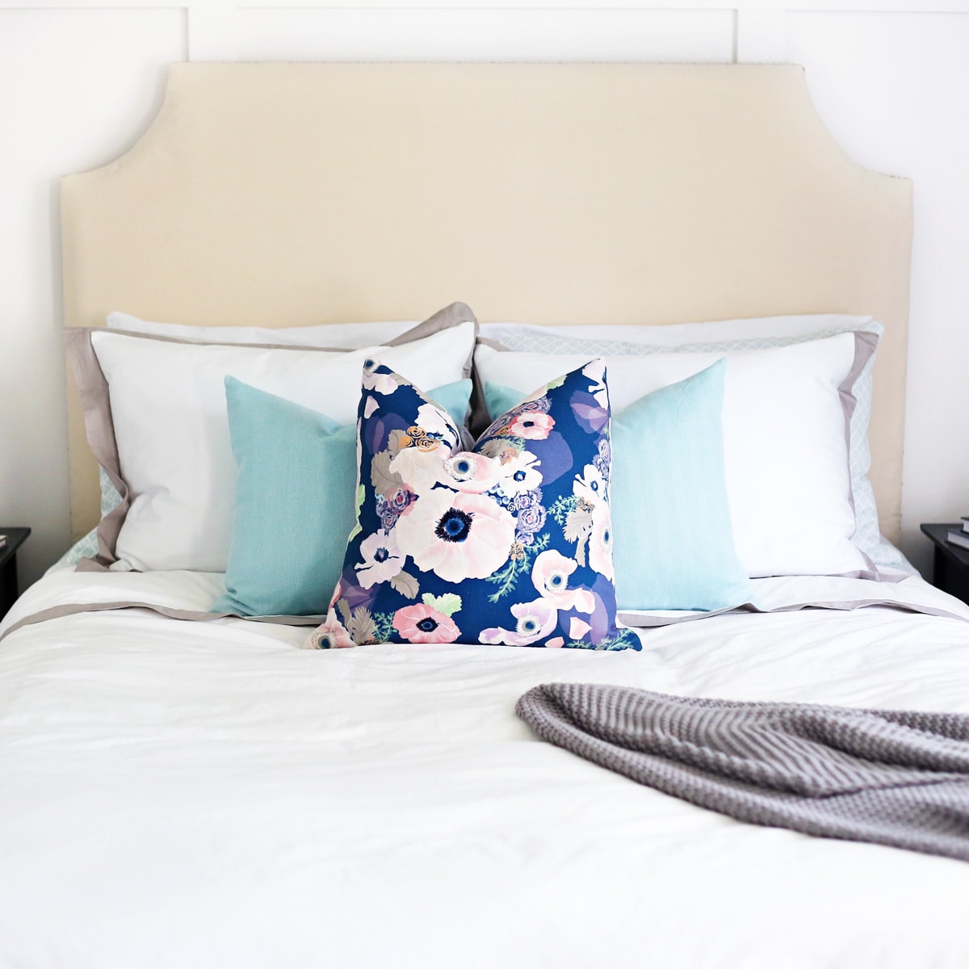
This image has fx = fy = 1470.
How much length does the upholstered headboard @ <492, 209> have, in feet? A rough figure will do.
5 ft.
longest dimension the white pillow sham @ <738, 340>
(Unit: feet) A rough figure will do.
3 ft.
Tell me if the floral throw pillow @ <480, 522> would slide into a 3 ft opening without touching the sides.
Yep.
